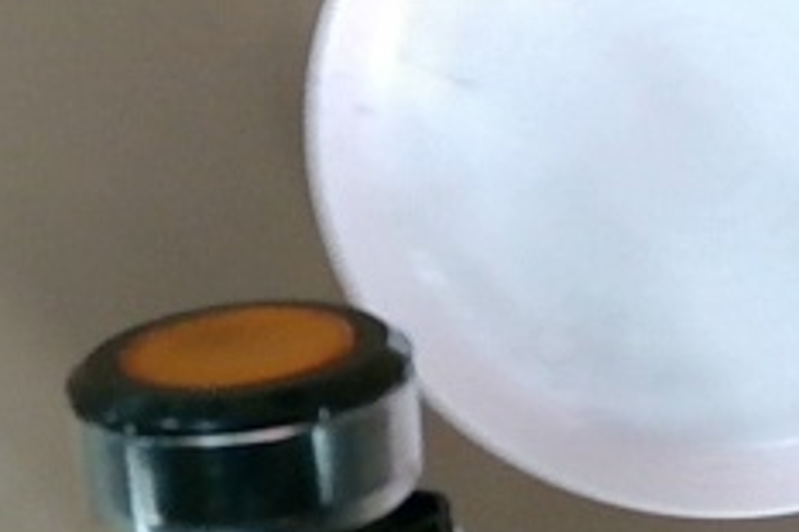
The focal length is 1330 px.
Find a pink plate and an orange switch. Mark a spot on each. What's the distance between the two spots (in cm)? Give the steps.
Pink plate: at (732, 121), depth ≈ 31.6 cm
Orange switch: at (248, 465), depth ≈ 12.5 cm
Gap in the image plane ≈ 10.5 cm
Depth gap = 31.6 - 12.5 = 19.1 cm
Straight-line distance = sqrt(gap in the image plane^2 + depth gap^2) = sqrt(10.5^2 + 19.1^2) = 21.8 cm
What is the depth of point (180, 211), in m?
0.38
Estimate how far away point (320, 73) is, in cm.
33.6
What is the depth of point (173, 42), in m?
0.36
